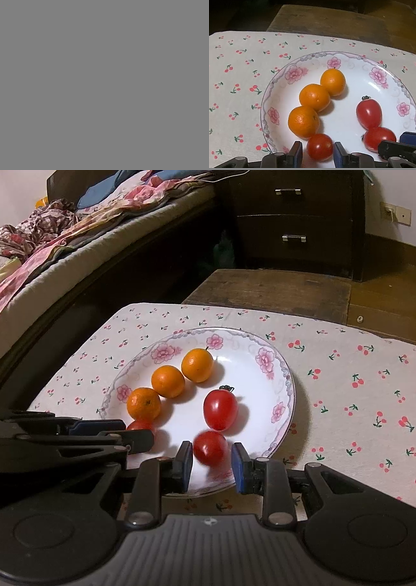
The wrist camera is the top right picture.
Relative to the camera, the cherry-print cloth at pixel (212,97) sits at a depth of 23 centimeters.
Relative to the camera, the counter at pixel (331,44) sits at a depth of 31 centimeters.
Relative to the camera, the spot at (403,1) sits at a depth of 121 centimeters.
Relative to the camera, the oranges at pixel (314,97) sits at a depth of 20 centimeters.
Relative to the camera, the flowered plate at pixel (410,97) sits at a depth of 21 centimeters.
